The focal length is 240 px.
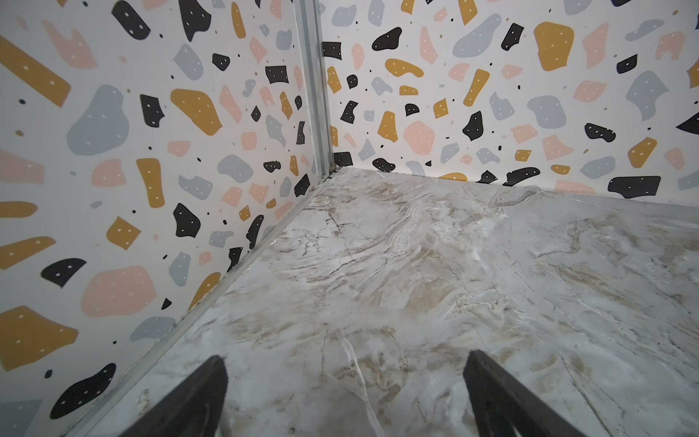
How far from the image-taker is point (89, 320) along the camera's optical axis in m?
0.232

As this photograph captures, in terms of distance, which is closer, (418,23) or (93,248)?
(93,248)

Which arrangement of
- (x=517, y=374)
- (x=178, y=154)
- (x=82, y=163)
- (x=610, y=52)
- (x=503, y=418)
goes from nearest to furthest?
1. (x=503, y=418)
2. (x=517, y=374)
3. (x=82, y=163)
4. (x=178, y=154)
5. (x=610, y=52)

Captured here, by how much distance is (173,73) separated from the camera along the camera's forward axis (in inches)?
10.59

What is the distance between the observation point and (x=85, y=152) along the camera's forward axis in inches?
8.47

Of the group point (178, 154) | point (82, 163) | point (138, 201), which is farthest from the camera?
point (178, 154)

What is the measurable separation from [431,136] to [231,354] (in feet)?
1.470

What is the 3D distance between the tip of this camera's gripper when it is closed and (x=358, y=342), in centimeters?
13.8

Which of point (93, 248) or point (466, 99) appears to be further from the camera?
point (466, 99)

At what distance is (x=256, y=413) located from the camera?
0.187m

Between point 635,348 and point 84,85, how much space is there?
19.95 inches

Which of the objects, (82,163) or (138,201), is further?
(138,201)

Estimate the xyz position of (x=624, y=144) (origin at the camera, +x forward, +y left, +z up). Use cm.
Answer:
(36.3, -41.4, 12.0)

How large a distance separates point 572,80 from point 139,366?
655 mm

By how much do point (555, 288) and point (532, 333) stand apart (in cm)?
6.7

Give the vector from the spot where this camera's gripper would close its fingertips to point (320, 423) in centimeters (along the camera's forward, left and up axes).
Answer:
(8.5, 1.7, -8.1)

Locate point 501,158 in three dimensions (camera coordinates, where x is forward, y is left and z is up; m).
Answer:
(0.436, -0.278, 0.120)

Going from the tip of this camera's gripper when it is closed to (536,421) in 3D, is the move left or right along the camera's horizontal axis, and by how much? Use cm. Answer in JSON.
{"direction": "right", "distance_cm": 4.9}

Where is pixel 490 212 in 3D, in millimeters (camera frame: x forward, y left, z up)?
(361, -215, 24)

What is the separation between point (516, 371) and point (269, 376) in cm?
20.1

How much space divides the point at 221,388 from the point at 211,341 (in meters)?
0.174

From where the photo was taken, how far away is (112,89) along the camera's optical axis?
22.6cm

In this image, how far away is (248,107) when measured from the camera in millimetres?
363

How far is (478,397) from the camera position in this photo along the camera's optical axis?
85 millimetres

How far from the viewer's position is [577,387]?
0.603 ft

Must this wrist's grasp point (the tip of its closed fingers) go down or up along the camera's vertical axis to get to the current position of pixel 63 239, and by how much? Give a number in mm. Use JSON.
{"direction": "up", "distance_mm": 45}

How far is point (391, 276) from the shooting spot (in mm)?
281
